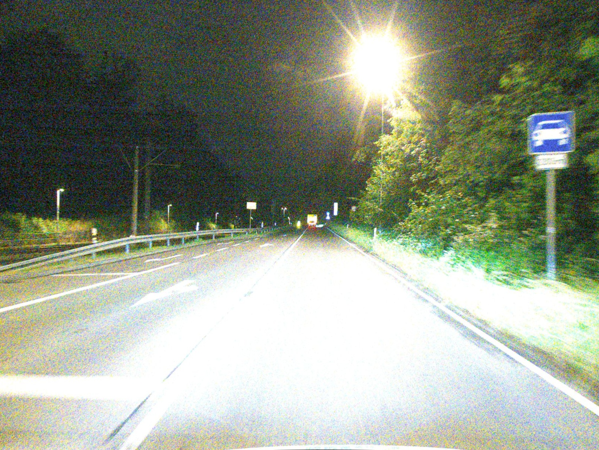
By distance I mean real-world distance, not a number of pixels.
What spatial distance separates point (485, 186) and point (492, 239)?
3213 millimetres

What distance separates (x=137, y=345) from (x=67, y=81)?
6145 centimetres

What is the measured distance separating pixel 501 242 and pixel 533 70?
13.9ft

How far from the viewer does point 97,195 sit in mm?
79224

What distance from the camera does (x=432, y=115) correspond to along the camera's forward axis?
2472cm

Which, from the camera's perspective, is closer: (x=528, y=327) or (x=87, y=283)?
(x=528, y=327)

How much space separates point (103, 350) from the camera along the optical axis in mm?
7041

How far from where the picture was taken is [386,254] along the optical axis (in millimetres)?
23504

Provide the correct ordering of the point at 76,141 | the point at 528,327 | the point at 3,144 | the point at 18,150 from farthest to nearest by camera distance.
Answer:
the point at 76,141 > the point at 18,150 > the point at 3,144 > the point at 528,327

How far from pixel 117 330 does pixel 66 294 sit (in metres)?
4.72

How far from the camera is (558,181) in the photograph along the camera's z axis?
11.4 meters

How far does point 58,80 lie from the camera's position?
61.5 metres

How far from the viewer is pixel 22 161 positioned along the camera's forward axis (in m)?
54.4

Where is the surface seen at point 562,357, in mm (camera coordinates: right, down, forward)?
(2884, 1389, 6536)

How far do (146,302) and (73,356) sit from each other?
14.3ft

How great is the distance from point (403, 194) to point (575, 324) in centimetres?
2529

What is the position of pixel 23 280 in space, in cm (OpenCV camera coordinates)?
(-739, 142, 1651)

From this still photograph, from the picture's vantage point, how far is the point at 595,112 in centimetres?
990

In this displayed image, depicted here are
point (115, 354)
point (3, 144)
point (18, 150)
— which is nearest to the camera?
point (115, 354)

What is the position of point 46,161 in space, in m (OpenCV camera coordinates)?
(-24.72, -5.98, 60.16)

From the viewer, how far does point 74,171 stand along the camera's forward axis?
65.0 metres

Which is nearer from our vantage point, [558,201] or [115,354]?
[115,354]
